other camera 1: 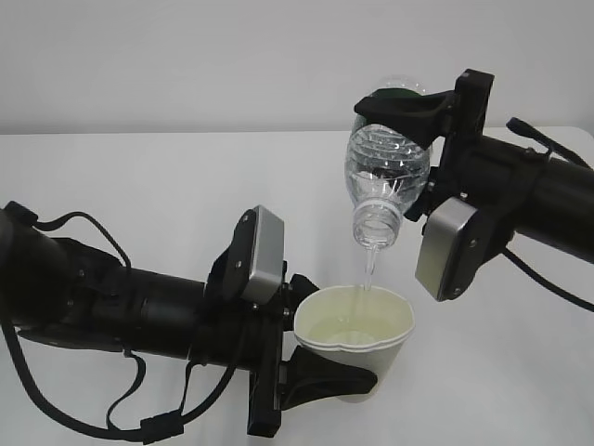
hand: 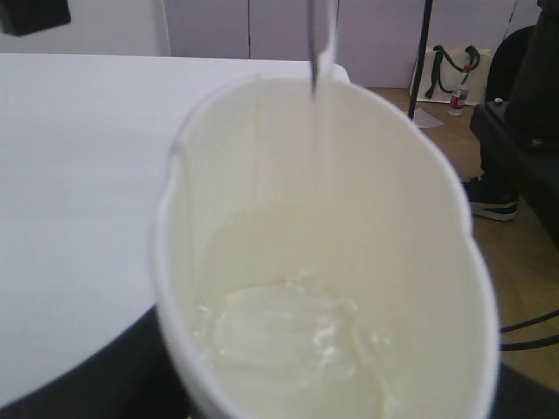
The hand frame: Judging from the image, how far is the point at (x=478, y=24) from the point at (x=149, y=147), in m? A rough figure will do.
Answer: 2.0 m
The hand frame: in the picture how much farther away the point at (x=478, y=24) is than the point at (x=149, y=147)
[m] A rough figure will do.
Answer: 1.6 m
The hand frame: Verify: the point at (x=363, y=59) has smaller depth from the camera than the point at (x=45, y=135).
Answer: No
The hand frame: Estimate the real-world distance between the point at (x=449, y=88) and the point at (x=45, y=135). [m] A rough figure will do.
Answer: 2.0 m
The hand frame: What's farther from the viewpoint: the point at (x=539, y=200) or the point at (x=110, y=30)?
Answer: The point at (x=110, y=30)
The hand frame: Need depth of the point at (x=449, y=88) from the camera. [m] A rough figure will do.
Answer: 2.0 m
